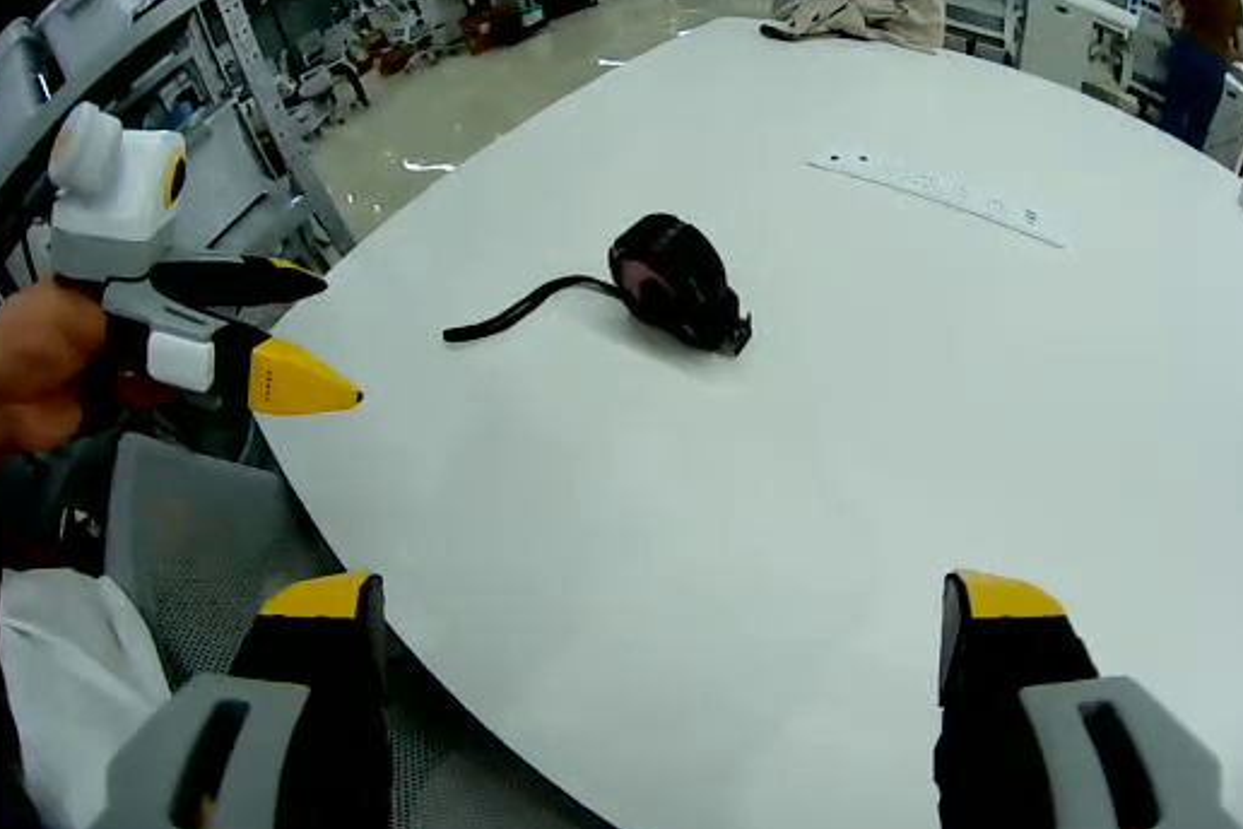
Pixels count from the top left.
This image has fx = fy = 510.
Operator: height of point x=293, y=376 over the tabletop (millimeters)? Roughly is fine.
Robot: 179 mm
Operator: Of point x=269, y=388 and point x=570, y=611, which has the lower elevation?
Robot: point x=570, y=611
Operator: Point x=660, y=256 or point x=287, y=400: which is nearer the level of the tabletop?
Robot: point x=660, y=256
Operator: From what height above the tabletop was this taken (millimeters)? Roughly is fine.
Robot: 289 mm
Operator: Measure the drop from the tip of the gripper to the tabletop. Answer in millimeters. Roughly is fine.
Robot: 155 mm
